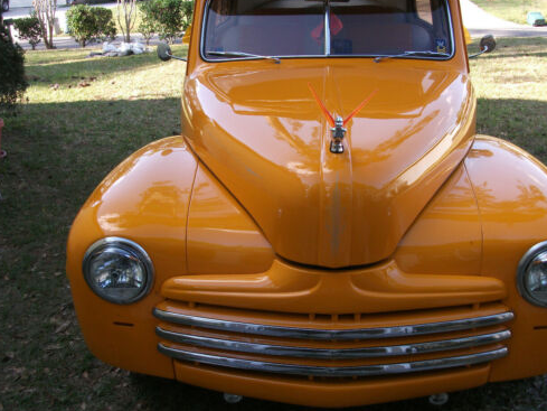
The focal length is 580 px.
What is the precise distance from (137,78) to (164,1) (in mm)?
6344

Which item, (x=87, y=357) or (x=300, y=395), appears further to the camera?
(x=87, y=357)

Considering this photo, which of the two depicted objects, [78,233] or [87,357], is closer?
[78,233]

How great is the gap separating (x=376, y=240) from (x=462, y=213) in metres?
0.42

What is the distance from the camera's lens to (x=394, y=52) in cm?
330

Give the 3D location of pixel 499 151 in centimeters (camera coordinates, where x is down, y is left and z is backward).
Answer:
(-26, -111, -280)

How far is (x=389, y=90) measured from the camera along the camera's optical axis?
280 cm

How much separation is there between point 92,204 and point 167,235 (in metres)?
0.46

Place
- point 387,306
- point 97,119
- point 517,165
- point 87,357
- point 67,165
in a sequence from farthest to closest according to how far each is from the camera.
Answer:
point 97,119
point 67,165
point 87,357
point 517,165
point 387,306

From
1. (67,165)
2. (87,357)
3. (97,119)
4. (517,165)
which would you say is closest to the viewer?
(517,165)

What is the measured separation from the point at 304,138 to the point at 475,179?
0.78m

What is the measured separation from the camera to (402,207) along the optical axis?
218 centimetres

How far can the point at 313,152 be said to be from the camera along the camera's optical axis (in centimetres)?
222

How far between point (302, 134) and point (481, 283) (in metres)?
0.90

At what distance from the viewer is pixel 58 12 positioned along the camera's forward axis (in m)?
31.3

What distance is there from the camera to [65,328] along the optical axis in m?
3.42

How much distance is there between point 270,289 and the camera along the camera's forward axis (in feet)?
6.98

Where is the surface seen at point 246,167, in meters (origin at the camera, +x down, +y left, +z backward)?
(-0.16, 0.11, -2.36)

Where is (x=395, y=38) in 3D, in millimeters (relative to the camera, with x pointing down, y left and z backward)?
(-966, -707, -3319)

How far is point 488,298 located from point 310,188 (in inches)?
30.7

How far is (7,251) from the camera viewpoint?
4371mm

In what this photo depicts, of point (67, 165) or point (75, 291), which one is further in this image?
point (67, 165)

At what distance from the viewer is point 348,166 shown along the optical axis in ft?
6.97
